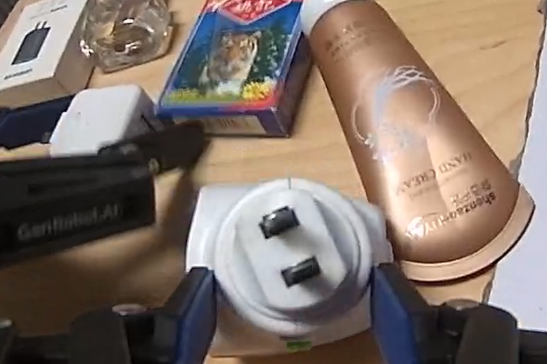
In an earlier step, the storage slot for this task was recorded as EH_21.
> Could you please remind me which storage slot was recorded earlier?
The storage slot recorded earlier was EH_21.
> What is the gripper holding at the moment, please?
The gripper is holding a white plug adapter between its jaws.
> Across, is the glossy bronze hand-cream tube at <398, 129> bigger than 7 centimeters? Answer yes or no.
No.
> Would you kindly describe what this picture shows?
A gripper holds a white plug adapter over a wooden surface, with a bronze hand cream tube, a box with a tiger picture, a clear glass item and other small things nearby.
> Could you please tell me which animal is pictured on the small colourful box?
A tiger
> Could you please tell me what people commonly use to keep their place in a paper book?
A bookmark
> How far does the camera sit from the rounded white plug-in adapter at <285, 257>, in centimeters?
13.2
